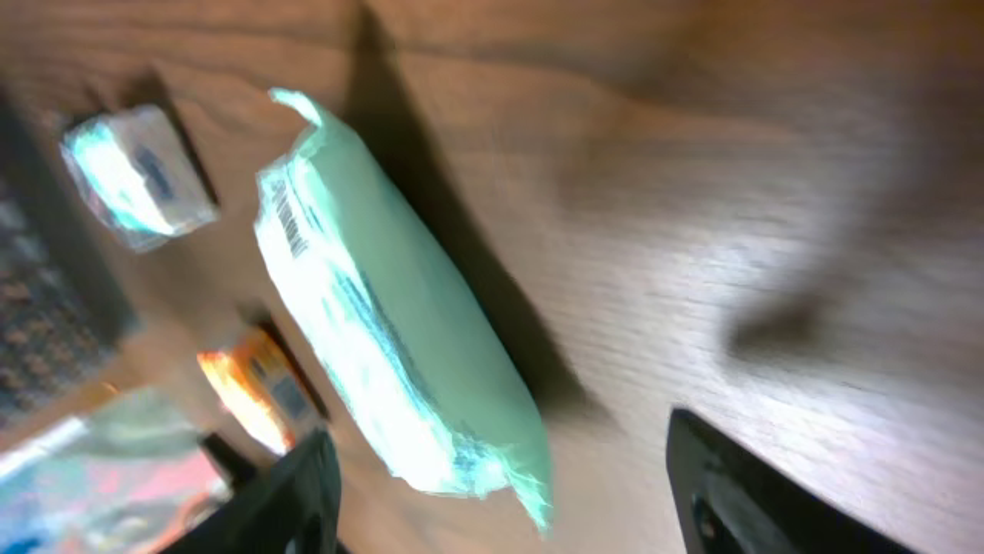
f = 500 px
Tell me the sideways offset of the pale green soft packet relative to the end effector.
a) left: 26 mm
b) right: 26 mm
a) left: 26 mm
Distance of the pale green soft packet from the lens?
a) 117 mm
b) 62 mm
a) 117 mm
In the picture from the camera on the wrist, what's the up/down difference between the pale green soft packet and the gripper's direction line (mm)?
up: 18 mm
